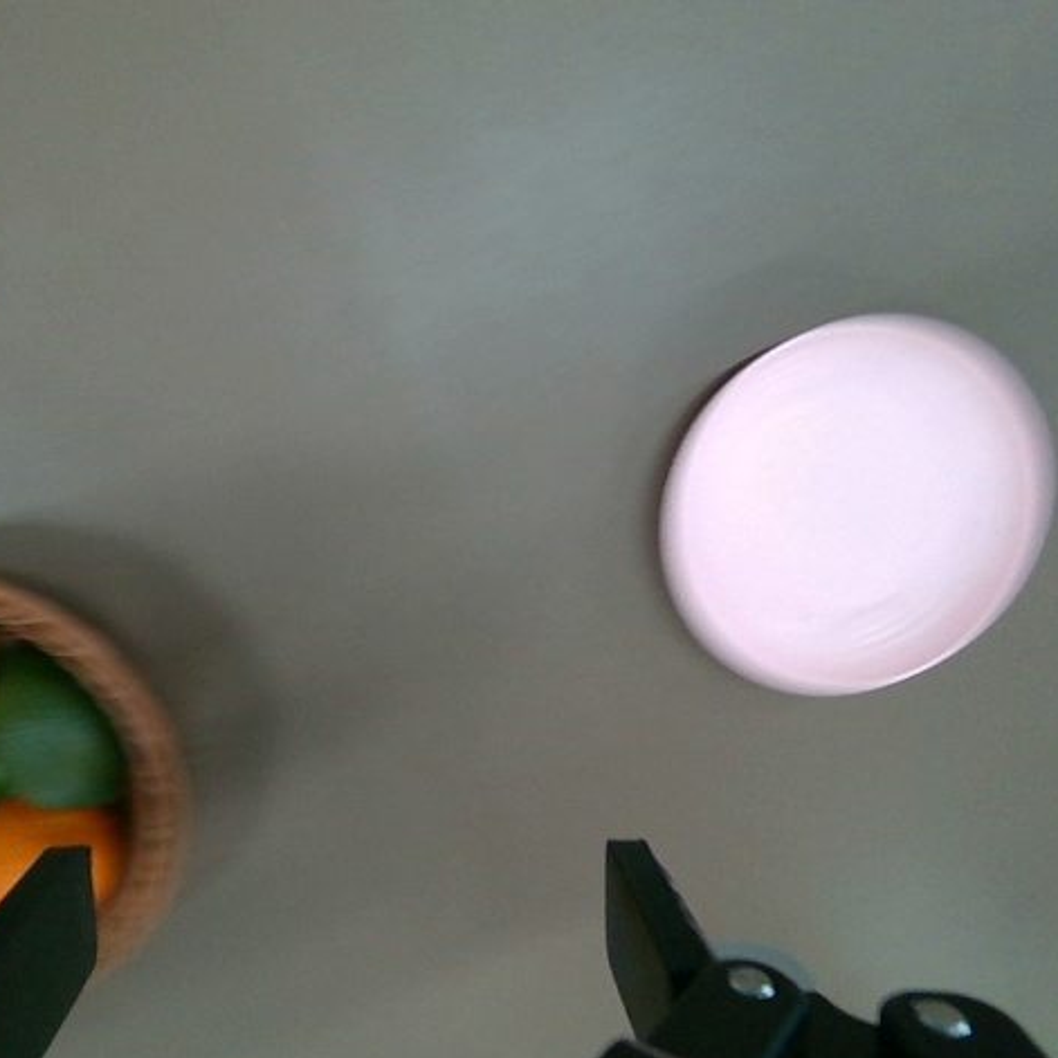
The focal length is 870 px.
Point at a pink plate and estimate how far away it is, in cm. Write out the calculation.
Location: (859, 499)
Opposite edges: (778, 346), (936, 662)
Size in the image = √((936 - 778)² + (662 - 346)²) = 353 px
Real size ≈ 19.3 cm
Distance = focal length · real size / size in the image = 870 · 19.3 / 353 = 47.6 cm
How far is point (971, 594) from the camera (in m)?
0.466
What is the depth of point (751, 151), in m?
0.435
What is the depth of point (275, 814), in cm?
50.6
